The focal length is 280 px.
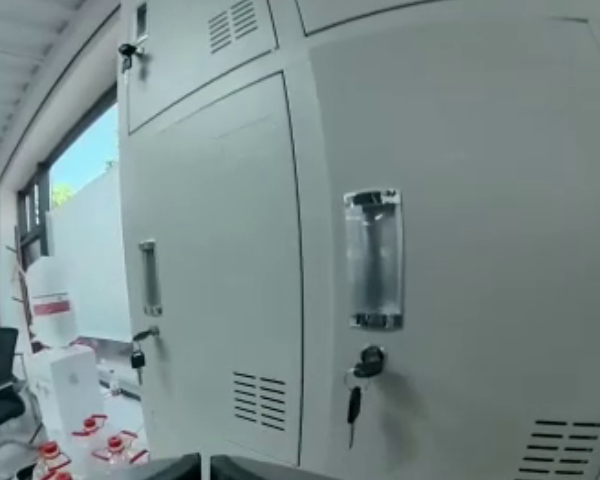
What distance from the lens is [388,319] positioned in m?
0.256

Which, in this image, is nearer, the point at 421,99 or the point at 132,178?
the point at 421,99

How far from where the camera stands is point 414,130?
265 millimetres

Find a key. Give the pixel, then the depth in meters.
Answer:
[353,391], 0.248 meters

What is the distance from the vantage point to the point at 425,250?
25.3 cm

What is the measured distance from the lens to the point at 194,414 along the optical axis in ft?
1.093

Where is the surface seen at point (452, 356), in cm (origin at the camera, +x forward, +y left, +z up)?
(23.4, -14.1, -9.2)

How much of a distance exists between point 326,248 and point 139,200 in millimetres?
308

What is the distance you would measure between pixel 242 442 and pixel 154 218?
0.353 meters

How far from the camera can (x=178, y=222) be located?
1.200 feet

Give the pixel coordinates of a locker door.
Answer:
[476, 213]

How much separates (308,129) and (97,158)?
225.1cm

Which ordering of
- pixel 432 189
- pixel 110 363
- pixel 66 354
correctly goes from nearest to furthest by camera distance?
pixel 432 189 → pixel 66 354 → pixel 110 363

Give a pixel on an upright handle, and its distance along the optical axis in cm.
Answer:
(374, 259), 26.8 cm

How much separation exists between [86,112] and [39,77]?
1.647ft

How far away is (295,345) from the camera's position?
0.289 metres

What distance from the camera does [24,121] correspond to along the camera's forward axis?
1.723m

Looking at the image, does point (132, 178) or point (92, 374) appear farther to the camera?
point (92, 374)

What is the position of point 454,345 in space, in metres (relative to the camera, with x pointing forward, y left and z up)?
(0.235, -0.141, -0.083)

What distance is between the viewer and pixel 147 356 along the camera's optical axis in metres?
0.378
